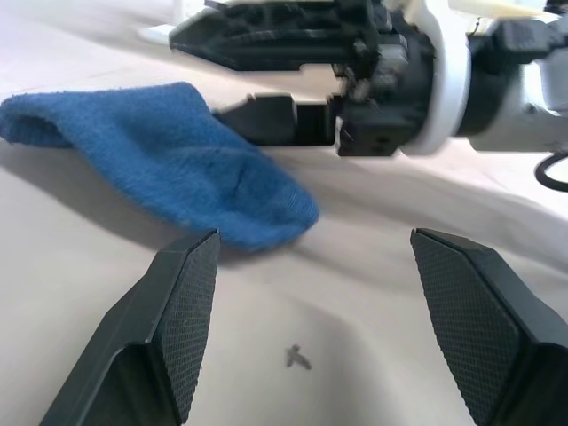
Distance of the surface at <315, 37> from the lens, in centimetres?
13.6 cm.
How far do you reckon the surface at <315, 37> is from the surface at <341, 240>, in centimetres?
8.5 cm.
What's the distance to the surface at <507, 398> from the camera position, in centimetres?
6.3 cm.
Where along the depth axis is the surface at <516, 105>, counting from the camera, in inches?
5.8 in.
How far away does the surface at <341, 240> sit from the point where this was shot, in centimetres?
15.7 cm.
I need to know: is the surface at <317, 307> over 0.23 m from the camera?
No.
